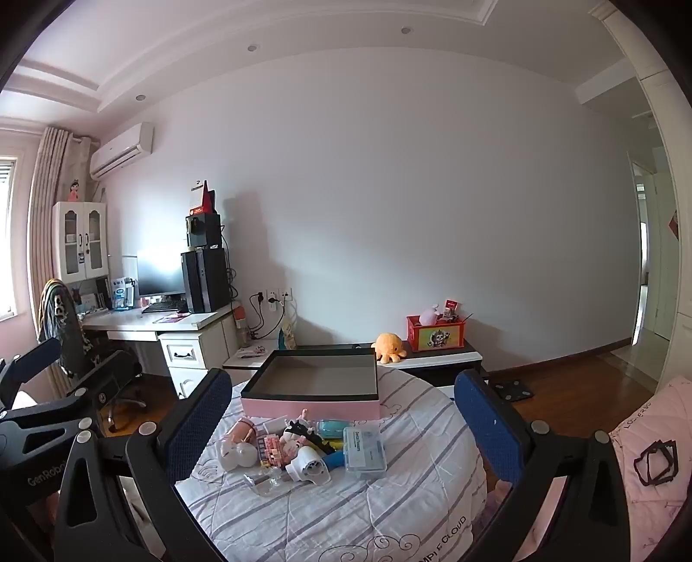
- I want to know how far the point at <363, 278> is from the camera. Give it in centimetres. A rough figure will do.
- 167cm
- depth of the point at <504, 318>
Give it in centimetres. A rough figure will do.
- 165cm
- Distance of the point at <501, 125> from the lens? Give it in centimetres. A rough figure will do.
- 141cm
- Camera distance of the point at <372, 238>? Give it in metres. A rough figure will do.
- 1.63m
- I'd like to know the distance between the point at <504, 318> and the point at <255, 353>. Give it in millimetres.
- 1699mm
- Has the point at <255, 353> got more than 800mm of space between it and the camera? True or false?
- True
